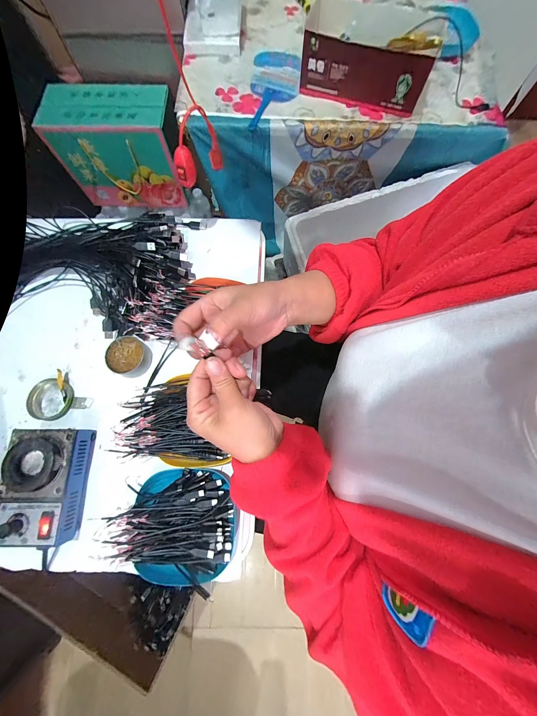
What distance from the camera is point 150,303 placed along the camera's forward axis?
1.333 feet

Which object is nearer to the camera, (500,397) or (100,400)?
(500,397)

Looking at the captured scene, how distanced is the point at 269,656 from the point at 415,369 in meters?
1.009

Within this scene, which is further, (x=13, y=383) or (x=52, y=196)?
(x=52, y=196)

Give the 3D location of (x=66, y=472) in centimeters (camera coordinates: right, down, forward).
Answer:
(-28.1, 15.9, 35.0)

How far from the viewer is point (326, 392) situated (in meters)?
0.371

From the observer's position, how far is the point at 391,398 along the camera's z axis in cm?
23.6

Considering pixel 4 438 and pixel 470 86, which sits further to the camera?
pixel 470 86

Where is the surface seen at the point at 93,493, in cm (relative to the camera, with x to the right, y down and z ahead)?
(-24.7, 19.2, 35.6)

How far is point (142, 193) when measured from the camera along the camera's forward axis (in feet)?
2.645

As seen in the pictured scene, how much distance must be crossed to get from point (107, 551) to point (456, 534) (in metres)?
0.384

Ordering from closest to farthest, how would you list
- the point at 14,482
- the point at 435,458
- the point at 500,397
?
the point at 500,397 < the point at 435,458 < the point at 14,482

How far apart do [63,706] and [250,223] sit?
1.312 metres

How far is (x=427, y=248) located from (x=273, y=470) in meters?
0.258

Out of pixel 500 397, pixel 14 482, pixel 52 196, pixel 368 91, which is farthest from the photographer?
pixel 52 196

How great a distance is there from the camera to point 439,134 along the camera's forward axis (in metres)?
0.564

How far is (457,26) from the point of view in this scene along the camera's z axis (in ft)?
1.762

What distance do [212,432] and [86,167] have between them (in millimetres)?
905

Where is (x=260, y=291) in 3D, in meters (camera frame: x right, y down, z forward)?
(-0.008, -0.067, 0.260)

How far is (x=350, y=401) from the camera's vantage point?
0.941 ft

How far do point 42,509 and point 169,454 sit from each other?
0.176 meters

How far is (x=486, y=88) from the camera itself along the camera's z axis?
58.2 centimetres

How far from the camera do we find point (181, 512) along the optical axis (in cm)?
34.0
